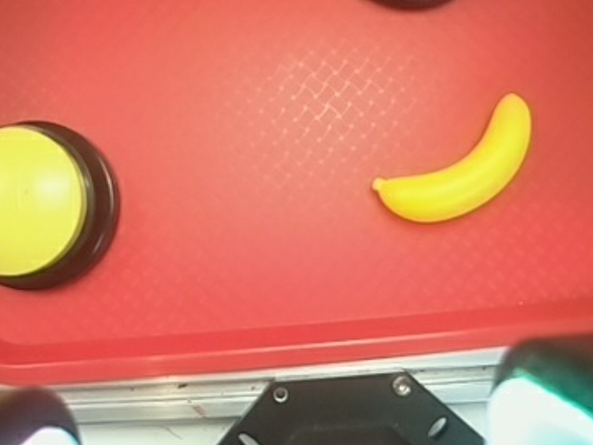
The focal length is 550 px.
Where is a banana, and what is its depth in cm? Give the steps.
Pixel: (463, 170)
Edge pixels: (397, 214), (532, 126)
Size in pixels = √((532 - 397)² + (214 - 126)²) = 161 px
Physical size ≈ 8.6 cm
Depth = focal length · physical size / size in pixels = 550 · 8.6 / 161 = 29.4 cm
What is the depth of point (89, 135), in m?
0.30
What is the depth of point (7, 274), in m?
0.26
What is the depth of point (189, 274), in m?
0.29
